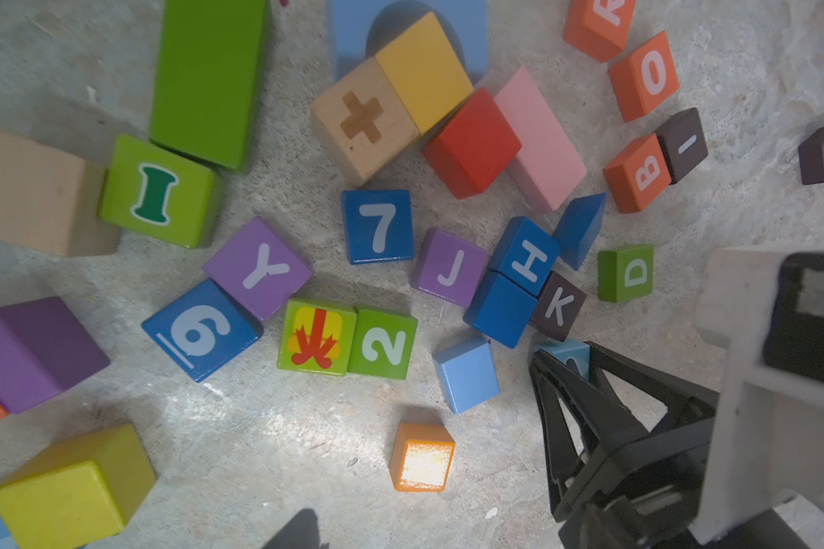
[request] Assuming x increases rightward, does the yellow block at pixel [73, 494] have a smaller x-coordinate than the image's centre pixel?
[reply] yes
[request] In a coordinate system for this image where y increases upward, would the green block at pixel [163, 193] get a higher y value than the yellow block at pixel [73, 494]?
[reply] yes
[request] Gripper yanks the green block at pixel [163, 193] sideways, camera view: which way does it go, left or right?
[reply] right
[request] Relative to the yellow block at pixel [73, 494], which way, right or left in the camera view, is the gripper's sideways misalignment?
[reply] right
